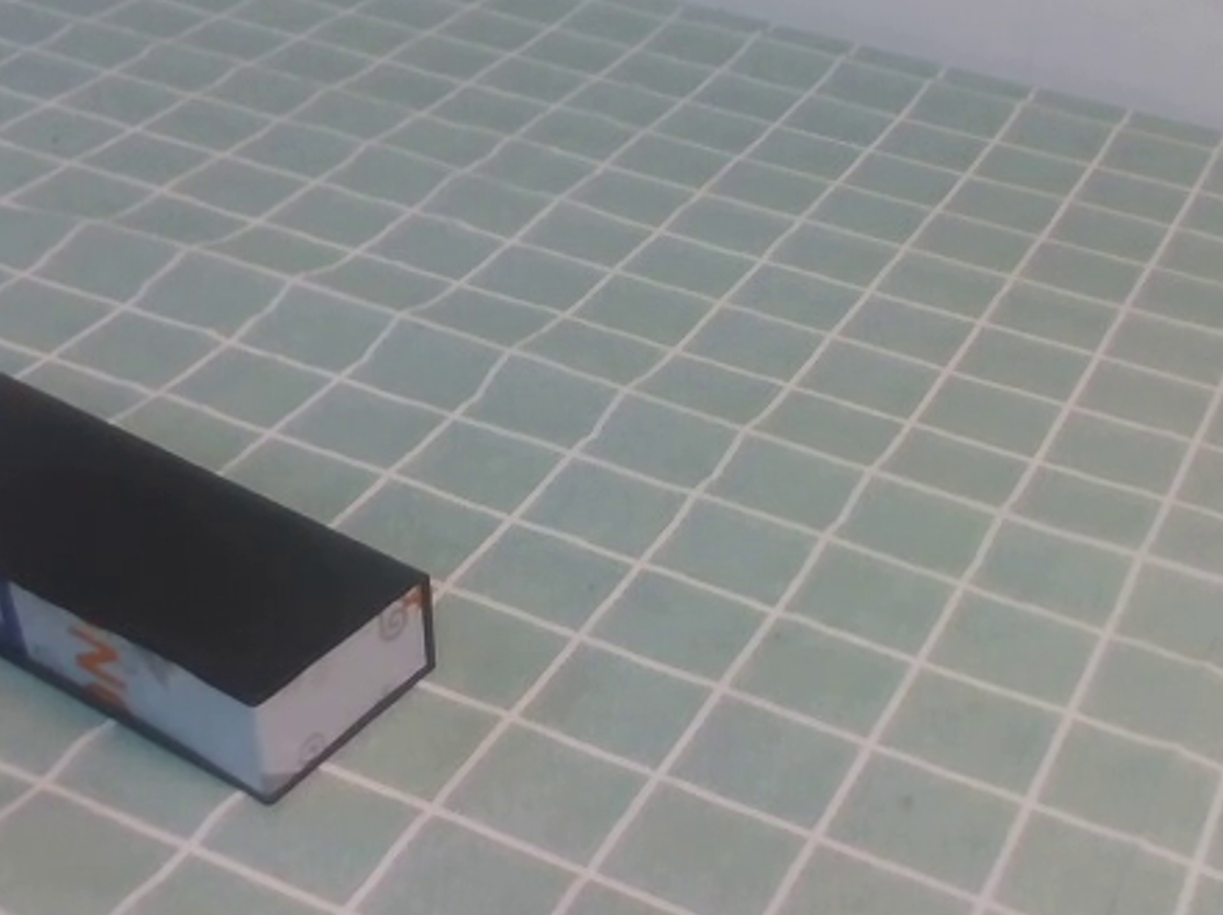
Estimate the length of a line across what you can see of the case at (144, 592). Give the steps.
True size ~ 7.7 cm
Edge pixels: (92, 704), (203, 468)
Apparent size = sqrt((203 - 92)**2 + (704 - 468)**2) = 261 px
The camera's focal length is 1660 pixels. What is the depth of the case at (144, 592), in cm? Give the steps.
Depth = focal length * true size / apparent size = 1660 * 7.7 / 261 = 49.0 cm
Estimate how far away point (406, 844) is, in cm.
43.6
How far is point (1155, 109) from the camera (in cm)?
81.3
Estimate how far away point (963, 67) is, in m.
0.841
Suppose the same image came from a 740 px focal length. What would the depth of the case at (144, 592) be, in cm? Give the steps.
Depth = focal length * true size / apparent size = 740 * 7.7 / 261 = 21.8 cm
